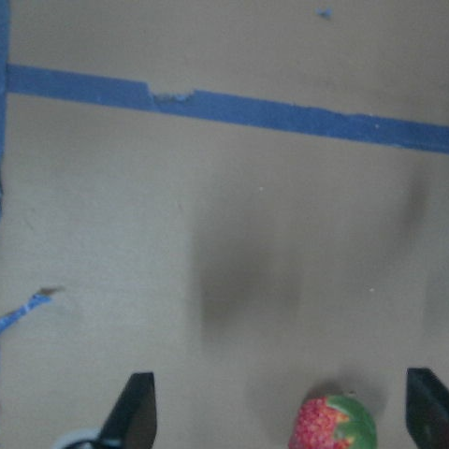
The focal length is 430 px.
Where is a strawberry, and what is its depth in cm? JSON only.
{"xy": [330, 421], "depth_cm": 16.2}
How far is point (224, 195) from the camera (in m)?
0.16
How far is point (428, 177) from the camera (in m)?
0.16
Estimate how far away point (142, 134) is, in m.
0.16
